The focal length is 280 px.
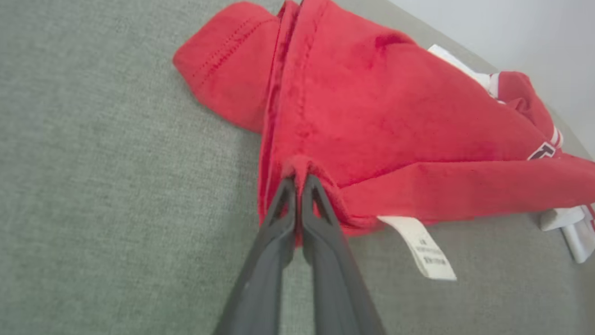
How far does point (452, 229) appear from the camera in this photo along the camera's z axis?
18.8 centimetres

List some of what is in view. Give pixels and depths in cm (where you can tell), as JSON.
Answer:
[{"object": "white care label", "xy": [423, 246]}, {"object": "red jersey", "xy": [384, 114], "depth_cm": 16.9}]

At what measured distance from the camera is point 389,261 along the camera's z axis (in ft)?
0.52

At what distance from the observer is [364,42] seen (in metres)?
0.18

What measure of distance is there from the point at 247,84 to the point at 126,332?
0.12 meters

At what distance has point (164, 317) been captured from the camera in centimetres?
10.6

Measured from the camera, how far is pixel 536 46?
0.66 m

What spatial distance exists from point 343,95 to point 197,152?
9.1 cm

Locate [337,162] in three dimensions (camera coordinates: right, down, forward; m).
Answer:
(0.023, -0.003, 0.151)

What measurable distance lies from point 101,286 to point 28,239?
32 mm

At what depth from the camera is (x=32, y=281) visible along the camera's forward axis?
92 mm

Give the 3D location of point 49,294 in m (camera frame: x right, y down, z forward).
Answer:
(-0.093, 0.047, 0.093)

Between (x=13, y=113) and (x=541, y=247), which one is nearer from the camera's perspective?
(x=13, y=113)

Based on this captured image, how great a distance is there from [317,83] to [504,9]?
70.3cm

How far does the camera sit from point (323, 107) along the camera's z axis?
0.16 m

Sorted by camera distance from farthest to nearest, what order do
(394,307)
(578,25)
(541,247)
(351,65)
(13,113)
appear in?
(578,25) → (541,247) → (351,65) → (394,307) → (13,113)

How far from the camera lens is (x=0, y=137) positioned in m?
0.10

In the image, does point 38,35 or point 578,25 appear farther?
point 578,25
